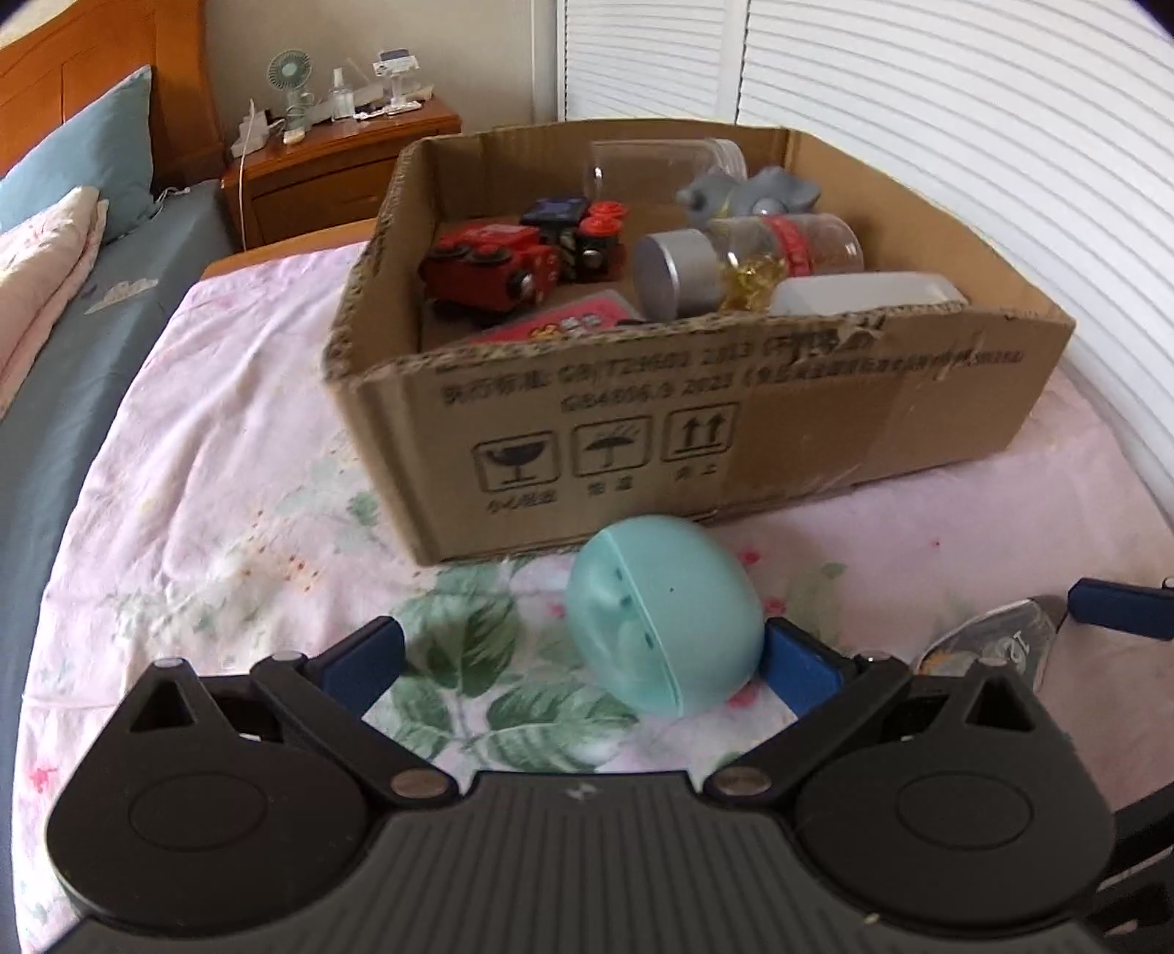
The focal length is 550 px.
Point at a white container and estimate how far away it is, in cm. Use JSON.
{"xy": [866, 293], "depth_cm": 17.2}
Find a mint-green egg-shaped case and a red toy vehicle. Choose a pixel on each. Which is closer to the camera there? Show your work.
Mint-green egg-shaped case: at (664, 613), depth: about 13.2 cm
Red toy vehicle: at (487, 267), depth: about 19.3 cm
Depths: 13.2 < 19.3
Answer: mint-green egg-shaped case
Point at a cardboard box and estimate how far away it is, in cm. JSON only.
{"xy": [734, 410], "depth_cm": 13.6}
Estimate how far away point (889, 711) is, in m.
0.074
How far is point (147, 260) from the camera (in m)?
0.575
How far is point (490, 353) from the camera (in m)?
0.111
